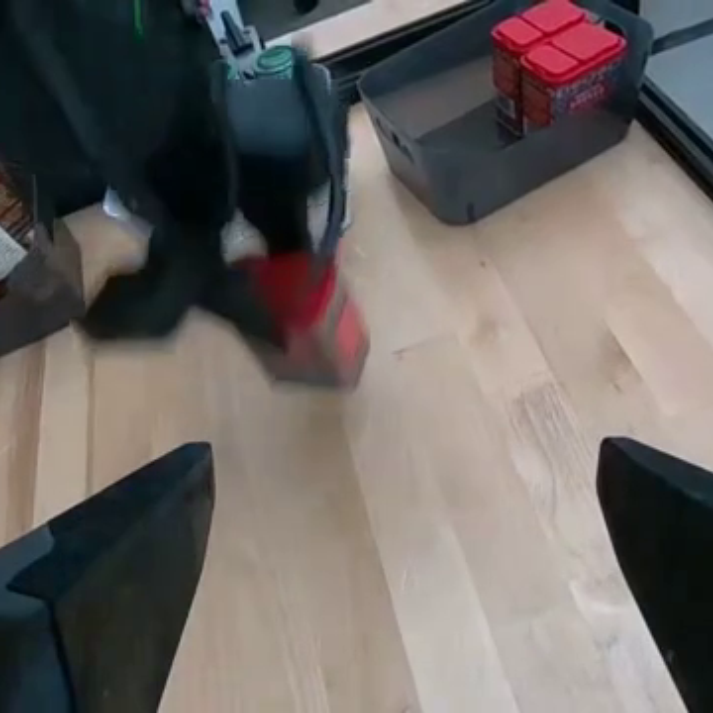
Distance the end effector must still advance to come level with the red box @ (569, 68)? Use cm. 40.4 cm.
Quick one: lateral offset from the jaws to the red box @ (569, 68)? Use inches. Right by 6.1 in.
